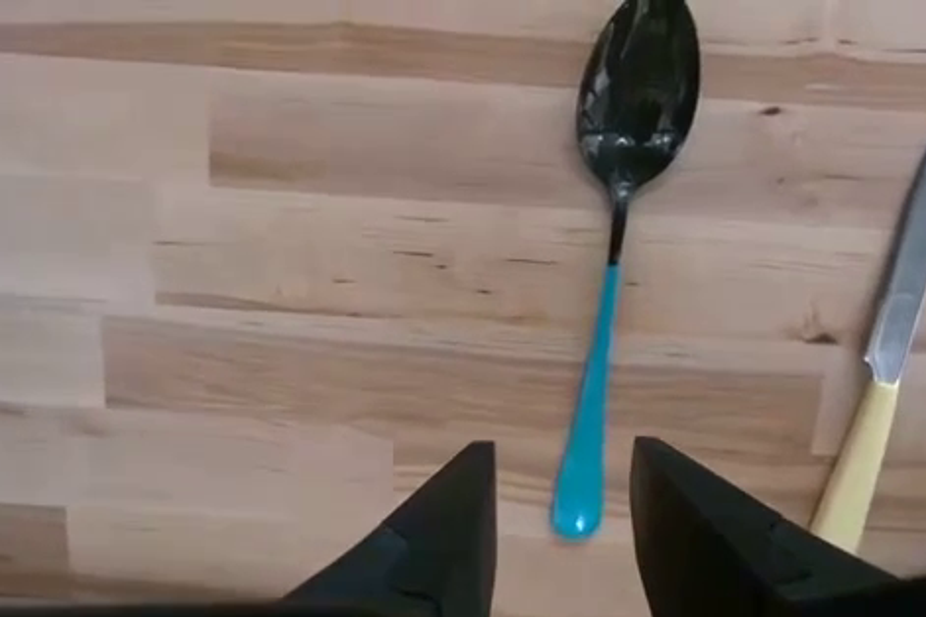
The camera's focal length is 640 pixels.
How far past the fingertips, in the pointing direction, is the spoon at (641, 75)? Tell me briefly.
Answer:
14.3 cm.
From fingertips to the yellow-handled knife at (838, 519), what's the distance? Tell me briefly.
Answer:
Something like 19.9 cm.
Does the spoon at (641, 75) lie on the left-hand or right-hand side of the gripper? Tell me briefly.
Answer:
Right, that's it.
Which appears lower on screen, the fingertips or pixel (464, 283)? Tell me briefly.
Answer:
The fingertips are lower in the picture.
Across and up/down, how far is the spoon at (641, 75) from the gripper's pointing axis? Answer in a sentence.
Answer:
The gripper should go 3.6 cm right and 7.0 cm up.
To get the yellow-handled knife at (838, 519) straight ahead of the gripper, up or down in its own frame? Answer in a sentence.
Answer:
Go down.
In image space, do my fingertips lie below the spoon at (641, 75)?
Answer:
Yes.
